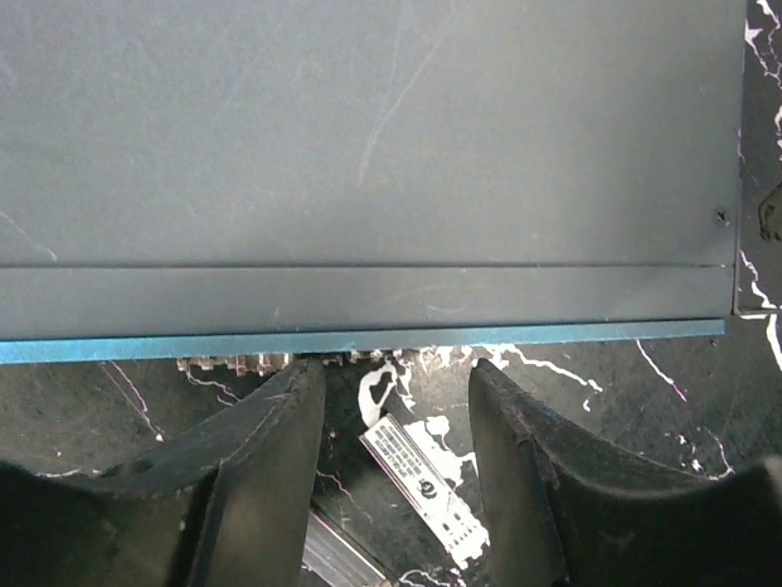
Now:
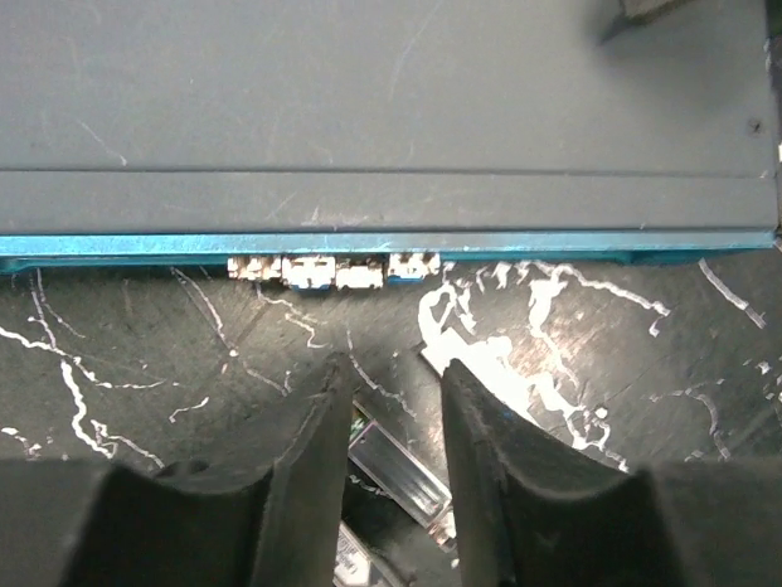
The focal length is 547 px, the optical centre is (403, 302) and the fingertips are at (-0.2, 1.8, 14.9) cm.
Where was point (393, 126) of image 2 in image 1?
[361, 216]
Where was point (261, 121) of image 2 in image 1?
[215, 209]
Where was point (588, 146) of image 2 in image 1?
[561, 238]
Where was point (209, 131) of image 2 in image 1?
[155, 221]
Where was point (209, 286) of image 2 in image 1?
[134, 369]
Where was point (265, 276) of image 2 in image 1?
[206, 365]
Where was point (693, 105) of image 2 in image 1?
[664, 195]
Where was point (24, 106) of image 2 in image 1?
out of view
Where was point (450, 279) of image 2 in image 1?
[392, 358]
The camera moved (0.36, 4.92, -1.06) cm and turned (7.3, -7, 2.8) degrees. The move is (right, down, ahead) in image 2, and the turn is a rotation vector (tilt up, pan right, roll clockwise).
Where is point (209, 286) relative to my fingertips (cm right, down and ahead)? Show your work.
Match in image 1: (134, 369)
Lens distortion: small
With the camera's turn undone = (134, 369) rotated by (-7.3, 7, -2.8) degrees = (212, 447)
Parallax in y = 447 - 286 = 161 px
Pixels from centre = 447 - 302 = 145 px
Depth = (focal length × move down - pixels from centre × move ahead) / parallax = (547 × 4.92 - 145 × (-1.06)) / 161 = (2691.24 - (-153.7)) / 161 = 2844.94 / 161 = 17.7 cm
Right of the camera = (x - centre x) × depth / focal length = (209 - 403) × 17.7 / 547 = -6.3 cm
Down from the camera = (y - centre y) × depth / focal length = (286 - 302) × 17.7 / 547 = -0.5 cm
Offset = (right, down, depth) - fingertips = (-6.3, -0.5, 17.7) - (-0.2, 1.8, 14.9) = (-6.1, -2.3, 2.8) cm
Is that point where the fingertips would close? no
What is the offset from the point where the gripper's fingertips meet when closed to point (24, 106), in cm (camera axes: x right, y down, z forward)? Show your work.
Match in image 1: out of view, so can't triangulate
Depth ≈ 13.2 cm
Right of the camera ≈ -9.3 cm
Down from the camera ≈ -4.8 cm
Offset = (right, down, depth) - fingertips = (-9.3, -4.8, 13.2) - (-0.2, 1.8, 14.9) = (-9.1, -6.6, -1.7) cm
Is that point where the fingertips would close? no
